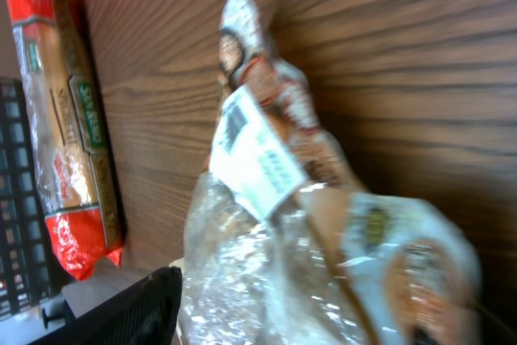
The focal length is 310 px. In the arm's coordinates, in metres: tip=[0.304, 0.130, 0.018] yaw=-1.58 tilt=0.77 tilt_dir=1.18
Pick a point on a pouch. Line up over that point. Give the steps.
Pouch: pixel (306, 230)
Where the gripper would land: (302, 285)
Error right in the image ≈ 0.003 m
Error up in the image ≈ 0.019 m
Image right, in the arm's axes = (cos(yaw), sin(yaw)) = (cos(-1.58), sin(-1.58)) = (-0.009, -1.000)
Image up, in the arm's axes = (-sin(yaw), cos(yaw)) = (1.000, -0.009)
Move = error right · image right + error up · image up = 0.003 · (-0.009, -1.000) + 0.019 · (1.000, -0.009) = (0.019, -0.003) m
New position = tip + move = (0.304, 0.130) + (0.019, -0.003) = (0.323, 0.127) m
Length of the move = √(0.019² + (-0.003)²) = 0.019 m
Lined up to begin with (within 0.02 m)? 0.019 < 0.02, so yes
